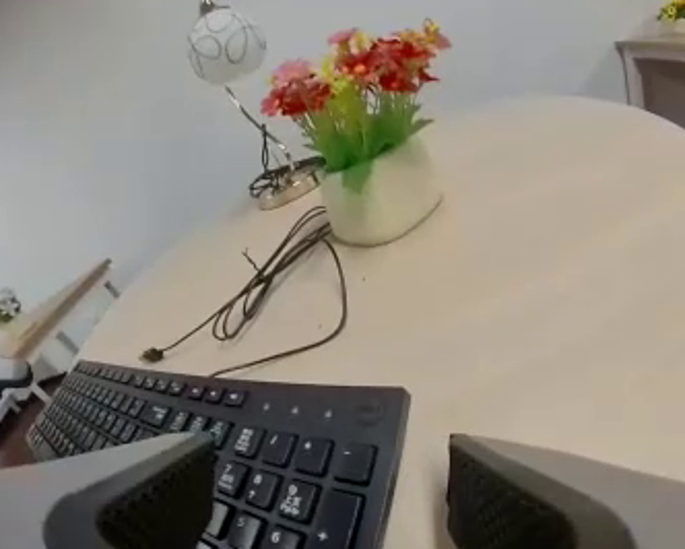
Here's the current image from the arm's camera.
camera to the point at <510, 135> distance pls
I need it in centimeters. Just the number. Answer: 42.5
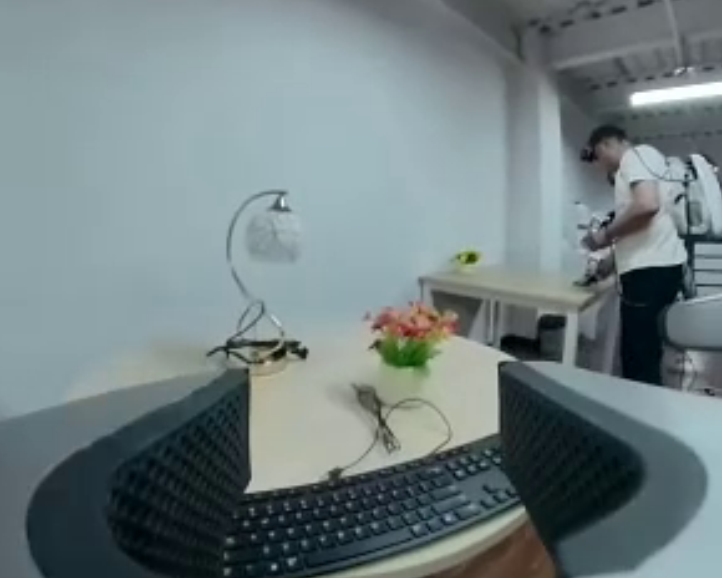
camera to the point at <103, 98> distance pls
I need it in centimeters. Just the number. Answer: 107.4
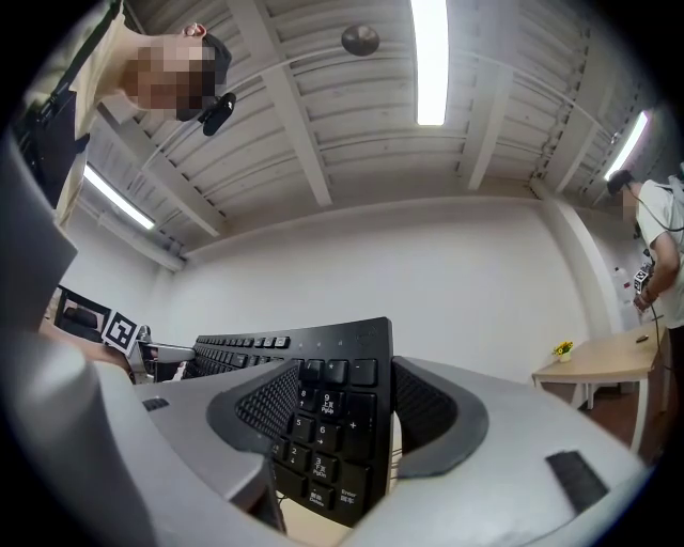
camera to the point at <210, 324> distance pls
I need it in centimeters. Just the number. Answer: 153.1
